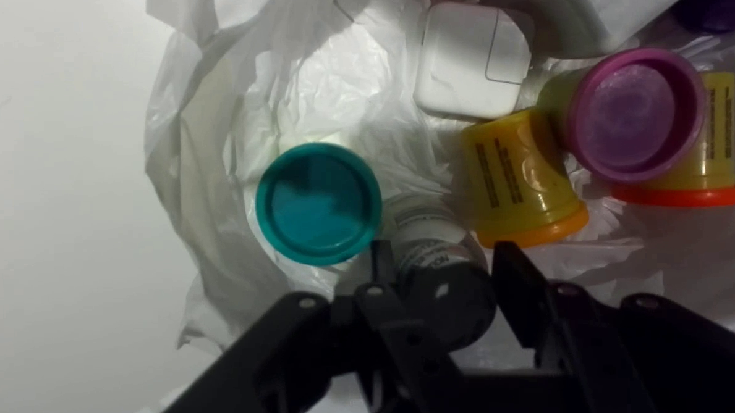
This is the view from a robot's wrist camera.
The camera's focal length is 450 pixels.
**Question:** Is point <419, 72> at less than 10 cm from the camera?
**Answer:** no

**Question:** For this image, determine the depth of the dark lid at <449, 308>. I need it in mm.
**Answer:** 156 mm

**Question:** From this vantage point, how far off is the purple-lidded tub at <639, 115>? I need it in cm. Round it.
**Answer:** 18 cm

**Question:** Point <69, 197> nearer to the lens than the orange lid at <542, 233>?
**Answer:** no

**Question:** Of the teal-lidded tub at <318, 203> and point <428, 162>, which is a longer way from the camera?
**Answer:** point <428, 162>

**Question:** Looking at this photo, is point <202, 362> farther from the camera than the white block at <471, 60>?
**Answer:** yes

